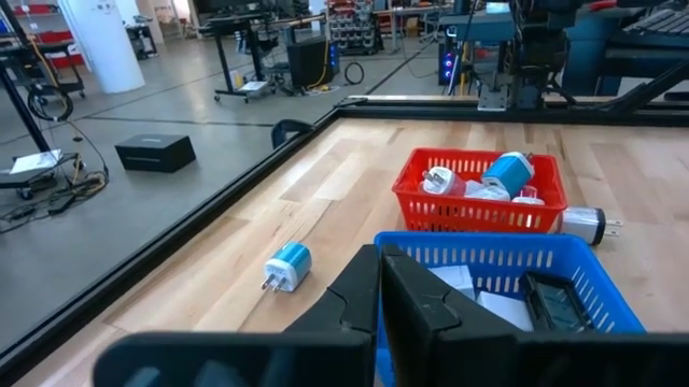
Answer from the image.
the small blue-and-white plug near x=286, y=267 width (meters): 0.042
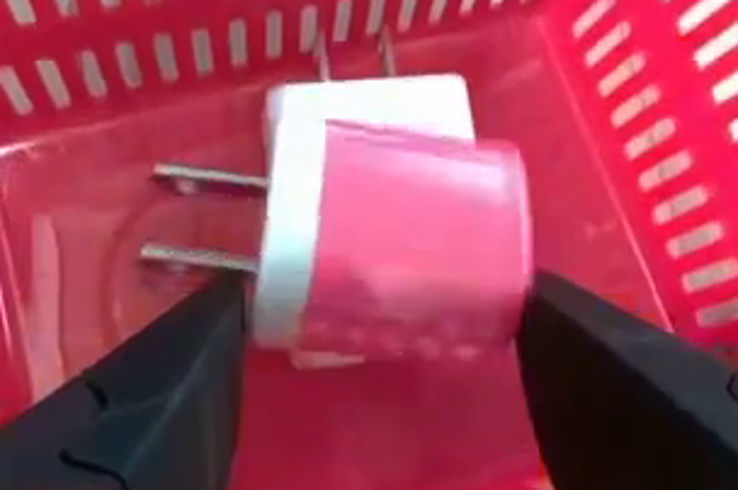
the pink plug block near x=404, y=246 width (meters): 0.036
